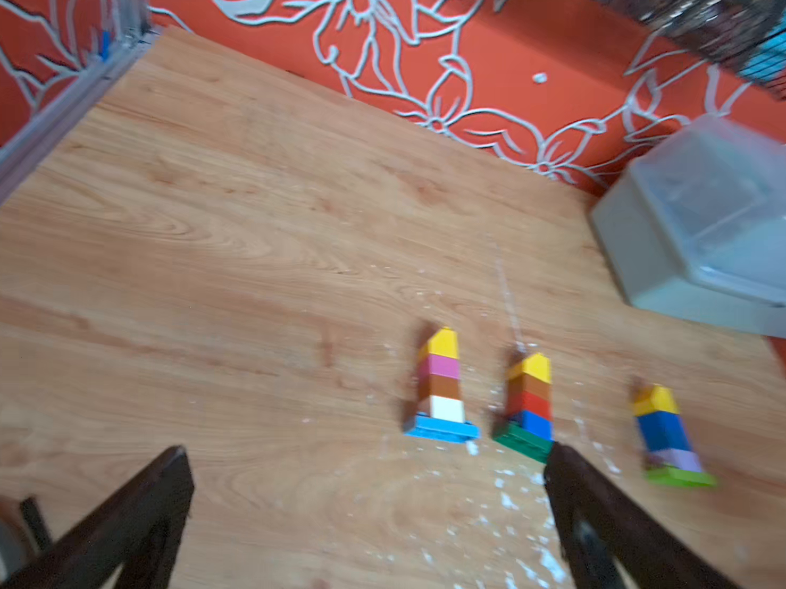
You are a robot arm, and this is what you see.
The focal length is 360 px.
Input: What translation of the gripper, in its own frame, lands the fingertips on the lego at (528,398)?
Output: 16.6 centimetres right, 19.4 centimetres down, 20.2 centimetres forward
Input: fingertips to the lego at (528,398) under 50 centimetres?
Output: Yes
